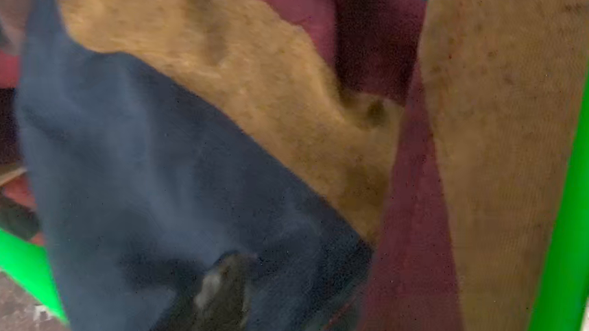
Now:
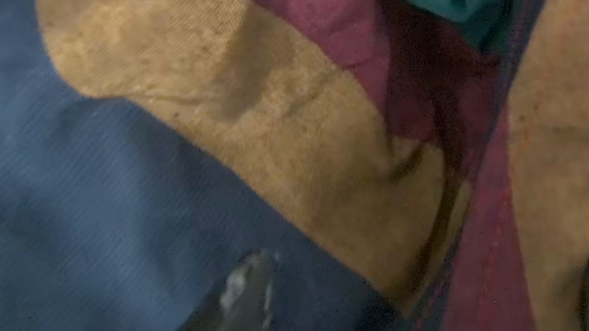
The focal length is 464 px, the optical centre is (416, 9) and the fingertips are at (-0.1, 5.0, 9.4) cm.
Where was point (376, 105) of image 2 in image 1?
[324, 57]
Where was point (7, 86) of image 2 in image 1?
[48, 49]
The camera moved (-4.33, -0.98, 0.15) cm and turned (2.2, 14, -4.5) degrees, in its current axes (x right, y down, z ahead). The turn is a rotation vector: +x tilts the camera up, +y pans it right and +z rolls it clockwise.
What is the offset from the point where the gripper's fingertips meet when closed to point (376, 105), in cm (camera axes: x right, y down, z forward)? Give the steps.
Match in image 1: (324, 57)
Lens distortion: small
Corrected for the turn = (324, 57) rotated by (-2.2, -14, 4.5) degrees = (192, 67)
Parallax in x = 192 - 376 = -184 px
Pixels from centre = 192 - 416 = -224 px
Depth = (focal length * move right - pixels from centre * move ahead) / parallax = (464 * (-4.33) - (-224) * 0.15) / (-184) = (-2009.12 - (-33.6)) / (-184) = -1975.52 / (-184) = 10.7 cm
Right of the camera = (x - centre x) * depth / focal length = (376 - 416) * 10.7 / 464 = -0.9 cm
Down from the camera = (y - centre y) * depth / focal length = (105 - 9) * 10.7 / 464 = 2.2 cm
Offset = (right, down, depth) - fingertips = (-0.9, 2.2, 10.7) - (-0.1, 5.0, 9.4) = (-0.8, -2.8, 1.3) cm
Between the fingers? no
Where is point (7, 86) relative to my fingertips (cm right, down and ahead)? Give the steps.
Match in image 1: (48, 49)
Lens distortion: small
Corrected for the turn = (48, 49) rotated by (-2.2, -14, 4.5) degrees = (-193, 38)
Parallax in x = -193 - 7 = -200 px
Pixels from centre = -193 - 416 = -609 px
Depth = (focal length * move right - pixels from centre * move ahead) / parallax = (464 * (-4.33) - (-609) * 0.15) / (-200) = (-2009.12 - (-91.35)) / (-200) = -1917.77 / (-200) = 9.6 cm
Right of the camera = (x - centre x) * depth / focal length = (7 - 416) * 9.6 / 464 = -8.5 cm
Down from the camera = (y - centre y) * depth / focal length = (86 - 9) * 9.6 / 464 = 1.6 cm
Offset = (right, down, depth) - fingertips = (-8.5, 1.6, 9.6) - (-0.1, 5.0, 9.4) = (-8.4, -3.4, 0.2) cm
Between the fingers? no
